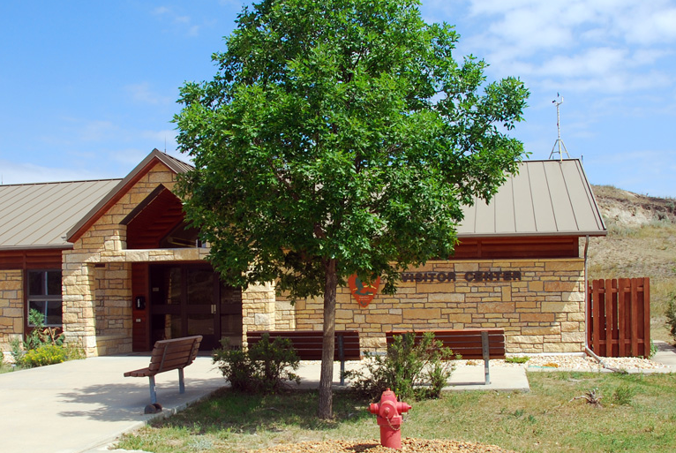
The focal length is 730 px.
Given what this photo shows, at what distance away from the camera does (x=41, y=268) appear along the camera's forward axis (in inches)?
729

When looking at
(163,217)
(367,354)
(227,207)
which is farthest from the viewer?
(163,217)

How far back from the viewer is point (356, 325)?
55.0 feet

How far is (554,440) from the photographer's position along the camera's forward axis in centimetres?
782

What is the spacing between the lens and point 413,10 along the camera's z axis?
377 inches

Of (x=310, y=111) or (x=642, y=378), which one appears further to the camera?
(x=642, y=378)

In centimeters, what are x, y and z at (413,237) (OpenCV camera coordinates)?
(91, 14, 886)

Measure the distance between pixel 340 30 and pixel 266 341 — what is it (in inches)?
187

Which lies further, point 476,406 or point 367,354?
point 367,354

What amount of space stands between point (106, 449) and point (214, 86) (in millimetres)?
4849

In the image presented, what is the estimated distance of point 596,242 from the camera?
45874mm

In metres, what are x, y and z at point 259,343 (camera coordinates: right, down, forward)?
(-1.22, 1.81, 11.10)

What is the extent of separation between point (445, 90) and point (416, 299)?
302 inches

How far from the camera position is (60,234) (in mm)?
18687

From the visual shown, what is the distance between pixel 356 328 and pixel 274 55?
8662mm

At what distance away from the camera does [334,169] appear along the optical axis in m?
7.84

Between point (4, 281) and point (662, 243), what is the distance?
123ft

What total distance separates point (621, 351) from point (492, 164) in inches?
355

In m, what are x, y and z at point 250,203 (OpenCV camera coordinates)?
(-1.04, -0.27, 8.65)

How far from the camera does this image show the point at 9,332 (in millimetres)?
18717

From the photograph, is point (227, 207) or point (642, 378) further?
point (642, 378)

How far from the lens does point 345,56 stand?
9421mm

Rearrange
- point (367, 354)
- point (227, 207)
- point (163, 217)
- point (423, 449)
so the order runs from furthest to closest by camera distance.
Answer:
1. point (163, 217)
2. point (367, 354)
3. point (227, 207)
4. point (423, 449)
